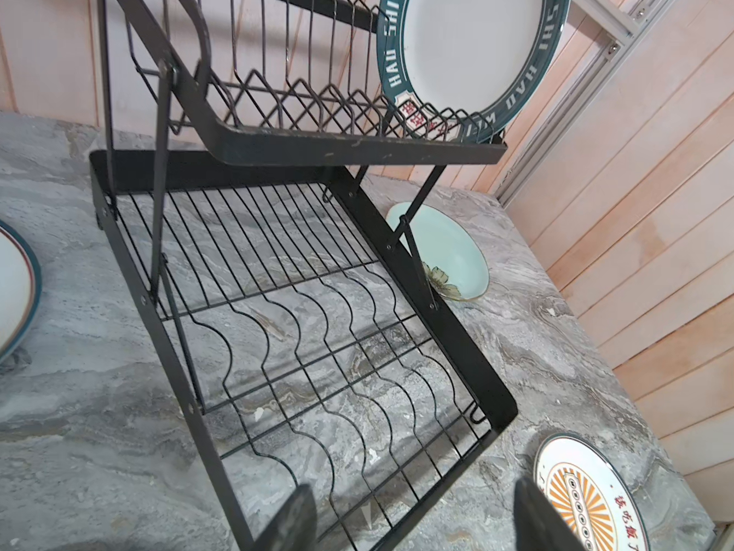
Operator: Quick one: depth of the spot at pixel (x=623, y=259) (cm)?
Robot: 67.1 centimeters
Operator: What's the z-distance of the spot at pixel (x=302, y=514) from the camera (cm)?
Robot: 8.2 centimeters
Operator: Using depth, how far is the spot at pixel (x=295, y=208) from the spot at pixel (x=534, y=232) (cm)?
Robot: 58.2 centimeters
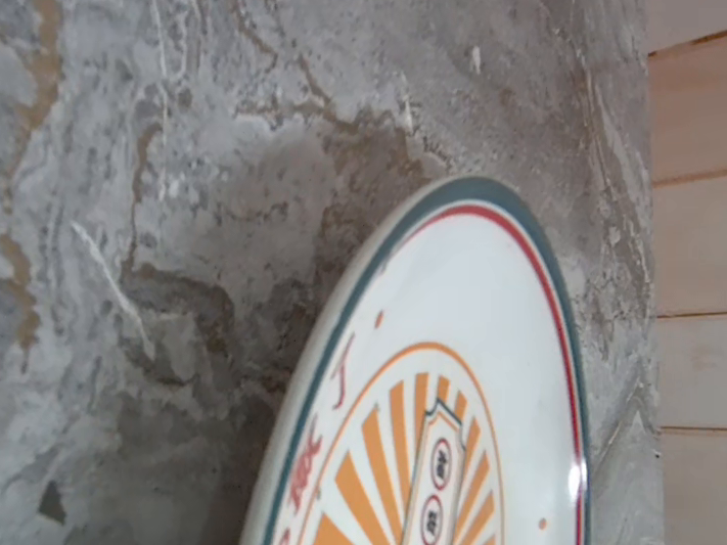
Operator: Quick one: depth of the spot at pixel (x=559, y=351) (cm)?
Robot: 21.0 centimeters
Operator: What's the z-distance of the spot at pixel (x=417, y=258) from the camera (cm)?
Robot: 14.4 centimeters
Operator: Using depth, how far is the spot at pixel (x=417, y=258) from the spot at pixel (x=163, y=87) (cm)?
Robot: 5.9 centimeters
